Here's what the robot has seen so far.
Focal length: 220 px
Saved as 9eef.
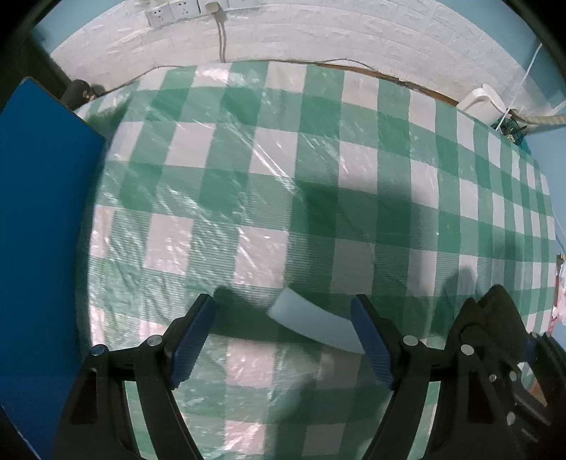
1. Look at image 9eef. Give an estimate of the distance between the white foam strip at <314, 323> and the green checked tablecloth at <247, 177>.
98 millimeters
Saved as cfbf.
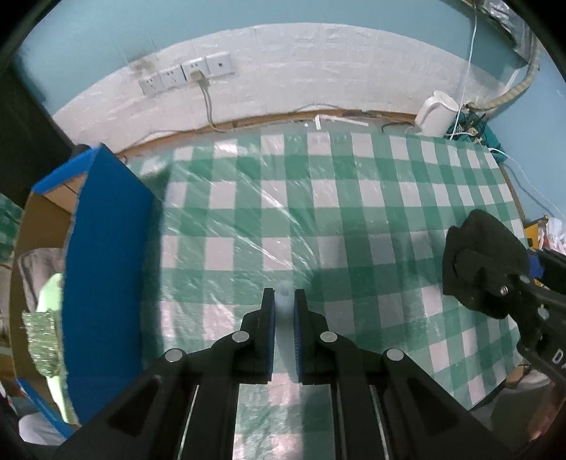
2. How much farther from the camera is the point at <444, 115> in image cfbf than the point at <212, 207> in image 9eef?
400 millimeters
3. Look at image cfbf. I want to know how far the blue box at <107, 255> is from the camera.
152 millimeters
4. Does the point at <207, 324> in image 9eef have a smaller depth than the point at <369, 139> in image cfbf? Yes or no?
yes
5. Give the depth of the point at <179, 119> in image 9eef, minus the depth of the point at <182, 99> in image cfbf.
-482 millimeters
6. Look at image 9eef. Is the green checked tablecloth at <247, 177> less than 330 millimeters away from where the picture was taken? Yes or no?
yes
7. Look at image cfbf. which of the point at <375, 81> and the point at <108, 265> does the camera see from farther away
the point at <375, 81>
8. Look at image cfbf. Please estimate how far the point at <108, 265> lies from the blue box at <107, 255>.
9 millimeters
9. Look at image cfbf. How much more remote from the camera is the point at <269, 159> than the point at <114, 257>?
85 millimeters
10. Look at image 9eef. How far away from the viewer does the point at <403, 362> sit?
61 millimeters
